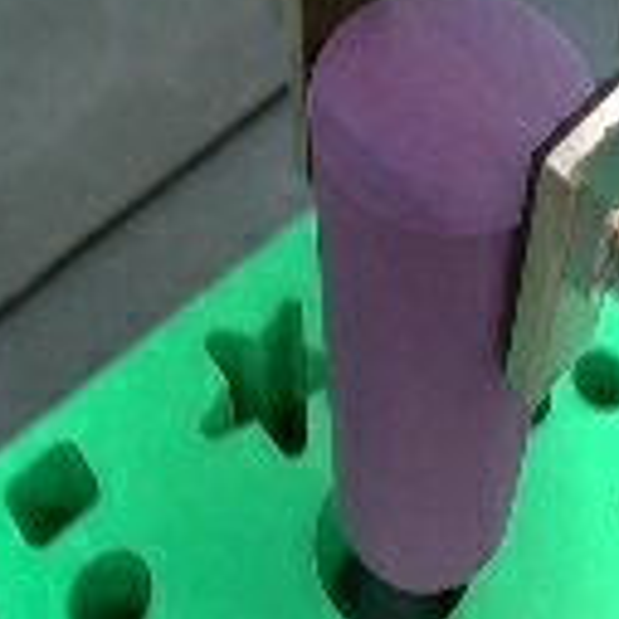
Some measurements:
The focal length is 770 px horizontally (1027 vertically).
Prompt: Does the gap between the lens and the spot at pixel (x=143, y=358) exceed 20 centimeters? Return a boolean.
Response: true

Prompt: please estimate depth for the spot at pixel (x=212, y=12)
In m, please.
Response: 0.436

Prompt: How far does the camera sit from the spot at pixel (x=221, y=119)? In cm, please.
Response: 43.6

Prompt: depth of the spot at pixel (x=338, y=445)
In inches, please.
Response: 6.8

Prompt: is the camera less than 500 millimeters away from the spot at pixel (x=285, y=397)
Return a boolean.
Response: true

